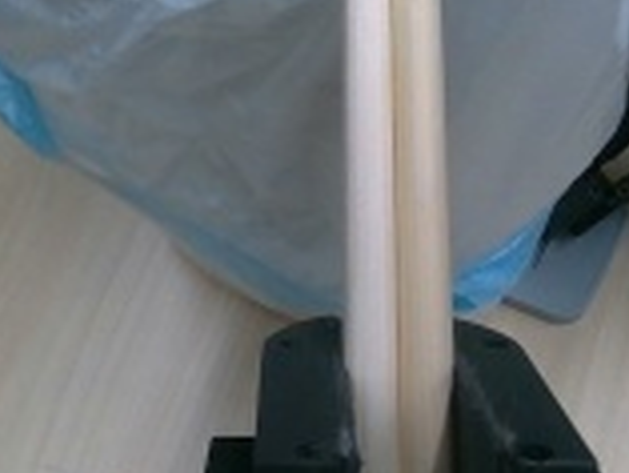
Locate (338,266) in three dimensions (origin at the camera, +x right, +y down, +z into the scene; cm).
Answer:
(0.7, 0.9, 26.3)

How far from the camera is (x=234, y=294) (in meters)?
0.401

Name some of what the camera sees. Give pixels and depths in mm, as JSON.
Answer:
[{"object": "whitish plastic bag", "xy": [222, 34], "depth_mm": 181}]

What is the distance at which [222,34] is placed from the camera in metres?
0.181

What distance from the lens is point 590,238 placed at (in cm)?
38.2

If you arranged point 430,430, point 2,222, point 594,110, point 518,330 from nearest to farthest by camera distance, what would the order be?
point 430,430
point 594,110
point 518,330
point 2,222

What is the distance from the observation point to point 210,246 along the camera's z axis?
0.913ft

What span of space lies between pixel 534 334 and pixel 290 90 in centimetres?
21.4

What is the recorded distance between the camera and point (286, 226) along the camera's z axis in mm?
253

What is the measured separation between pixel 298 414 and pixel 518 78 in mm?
145

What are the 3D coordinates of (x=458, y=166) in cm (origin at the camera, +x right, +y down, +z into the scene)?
(3.8, -1.8, 23.1)

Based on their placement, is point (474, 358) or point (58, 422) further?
point (58, 422)

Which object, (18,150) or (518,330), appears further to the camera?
(18,150)

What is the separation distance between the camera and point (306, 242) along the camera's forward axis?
25.7 centimetres

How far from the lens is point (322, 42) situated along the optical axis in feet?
0.605

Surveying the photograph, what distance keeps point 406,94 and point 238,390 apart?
0.946 ft

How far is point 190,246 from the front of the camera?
0.284m

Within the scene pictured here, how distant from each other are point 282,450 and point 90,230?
36.8 cm
